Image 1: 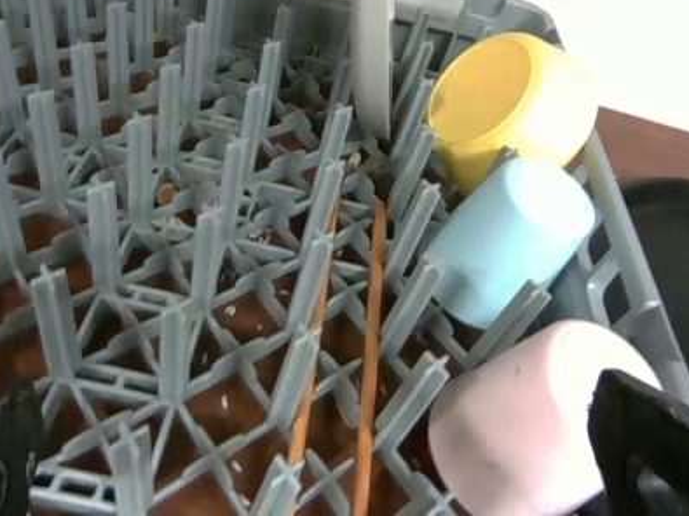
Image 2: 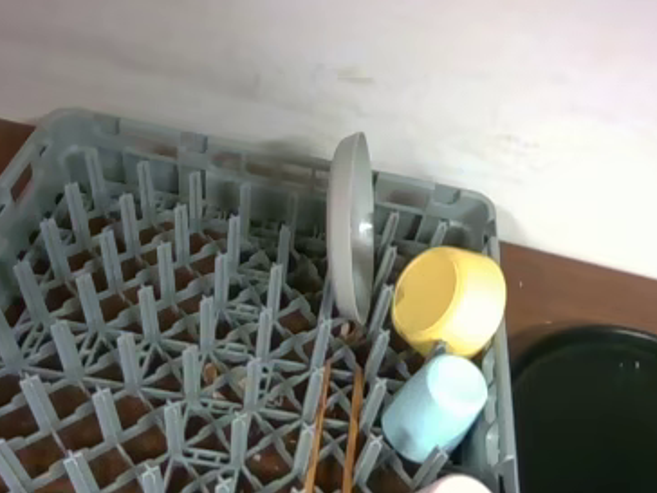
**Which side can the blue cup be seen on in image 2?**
right

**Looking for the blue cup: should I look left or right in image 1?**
right

